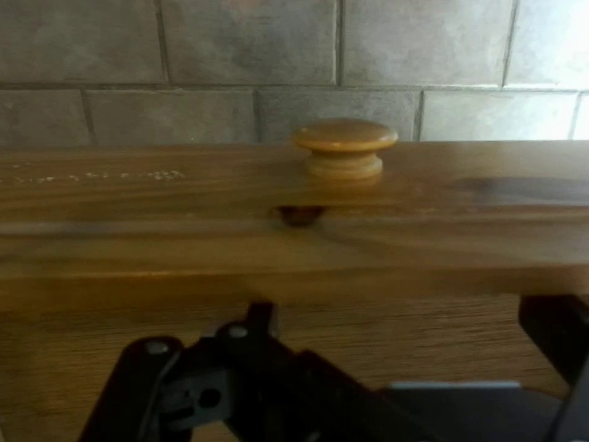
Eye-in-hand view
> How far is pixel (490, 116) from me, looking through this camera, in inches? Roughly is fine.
33 in
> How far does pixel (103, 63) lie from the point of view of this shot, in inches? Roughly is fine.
32 in
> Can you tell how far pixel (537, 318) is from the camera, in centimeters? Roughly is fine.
14 cm
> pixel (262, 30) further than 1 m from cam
no
